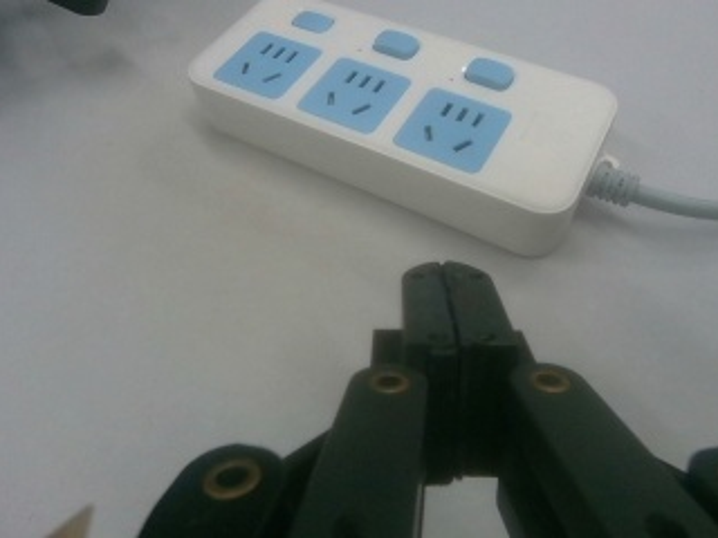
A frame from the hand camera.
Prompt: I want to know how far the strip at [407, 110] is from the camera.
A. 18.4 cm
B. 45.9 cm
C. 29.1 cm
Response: A

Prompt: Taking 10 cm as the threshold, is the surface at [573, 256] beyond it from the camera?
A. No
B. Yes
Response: B

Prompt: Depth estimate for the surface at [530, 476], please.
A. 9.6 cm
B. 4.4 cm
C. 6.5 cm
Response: C

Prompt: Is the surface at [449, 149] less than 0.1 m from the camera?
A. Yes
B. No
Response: B

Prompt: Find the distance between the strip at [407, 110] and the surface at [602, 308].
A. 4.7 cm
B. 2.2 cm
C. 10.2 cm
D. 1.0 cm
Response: C

